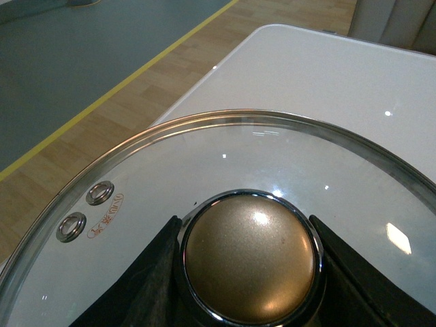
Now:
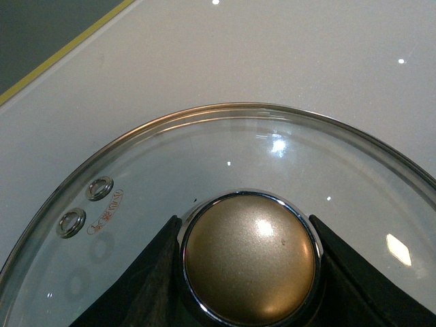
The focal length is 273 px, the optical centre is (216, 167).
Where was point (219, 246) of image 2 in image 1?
moved
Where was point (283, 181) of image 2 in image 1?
hidden
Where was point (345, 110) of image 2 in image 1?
hidden
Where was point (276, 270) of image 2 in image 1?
moved
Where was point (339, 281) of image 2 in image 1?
on the gripper
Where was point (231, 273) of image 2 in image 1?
moved
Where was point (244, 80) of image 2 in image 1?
hidden
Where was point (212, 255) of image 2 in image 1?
moved
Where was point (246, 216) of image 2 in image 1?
moved
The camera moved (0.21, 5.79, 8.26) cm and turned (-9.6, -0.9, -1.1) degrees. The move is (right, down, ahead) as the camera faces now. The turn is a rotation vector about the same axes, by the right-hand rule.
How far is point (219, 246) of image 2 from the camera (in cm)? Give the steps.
Same point in image 1: it moved, so can't triangulate
Estimated depth ≈ 8.1 cm
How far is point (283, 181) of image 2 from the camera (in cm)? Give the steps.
Same point in image 1: hidden, so can't triangulate
Estimated depth ≈ 16.6 cm
